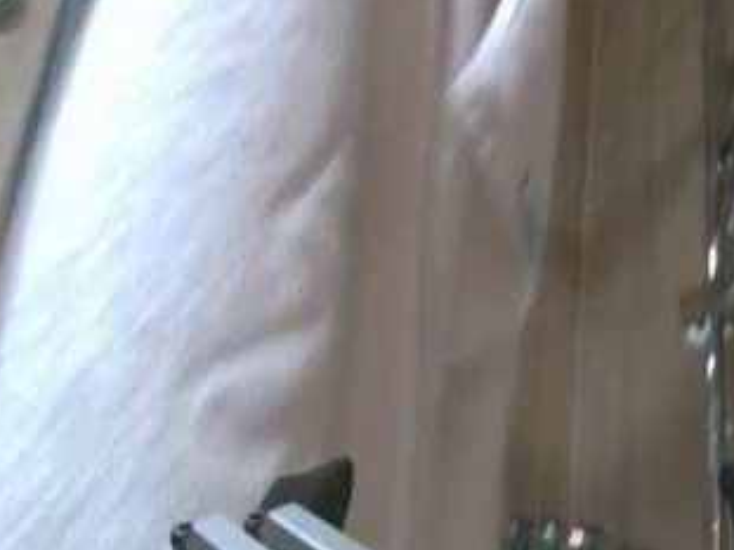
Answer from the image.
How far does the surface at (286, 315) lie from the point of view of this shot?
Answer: Around 24.4 centimeters
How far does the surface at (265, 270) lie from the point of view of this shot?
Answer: Around 24.4 centimeters
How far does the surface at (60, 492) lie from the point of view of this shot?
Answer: Around 23.4 centimeters
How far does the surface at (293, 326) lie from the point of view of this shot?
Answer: Around 24.5 centimeters
